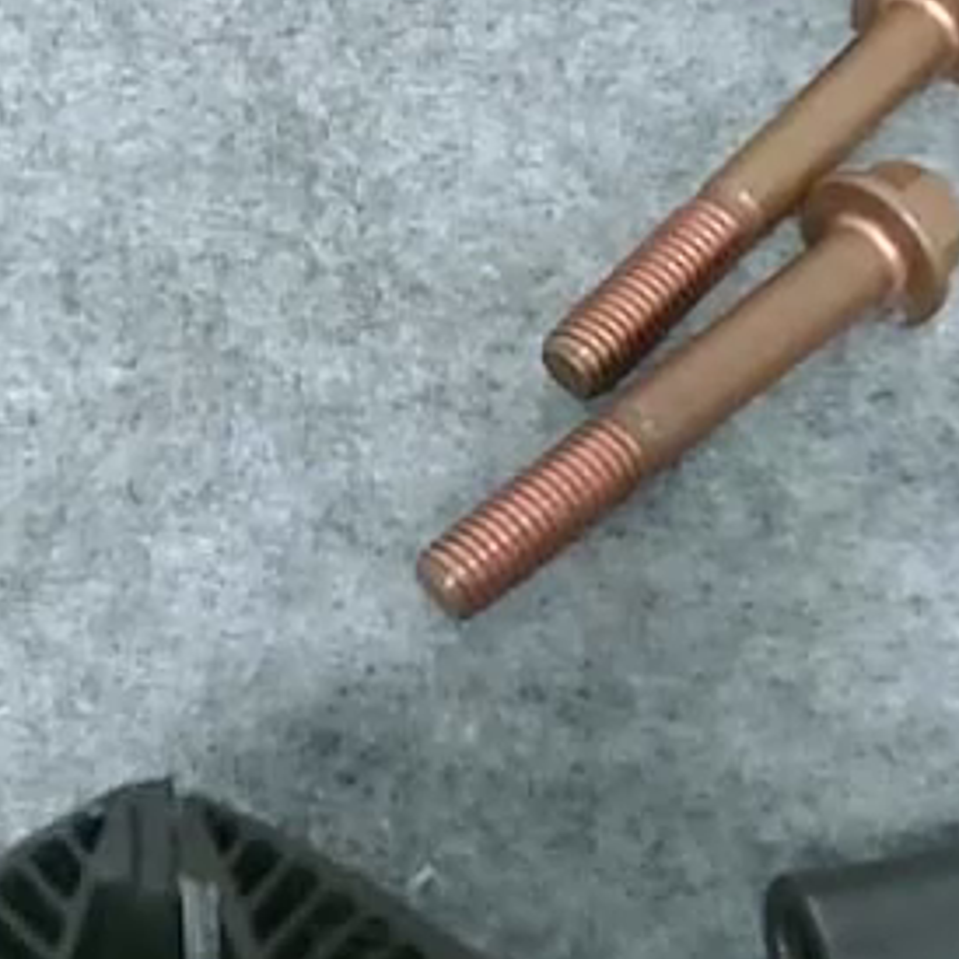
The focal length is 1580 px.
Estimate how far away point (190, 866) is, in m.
0.119
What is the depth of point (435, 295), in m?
0.196
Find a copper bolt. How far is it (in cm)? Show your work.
Position in the image: (887, 229)
Edges: (491, 604), (947, 184)
Apparent size = √((947 - 491)² + (604 - 184)²) = 620 px
Physical size ≈ 7.1 cm
Distance from the camera = focal length × physical size / apparent size = 1580 × 7.1 / 620 = 18.1 cm
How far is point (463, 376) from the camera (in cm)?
19.1
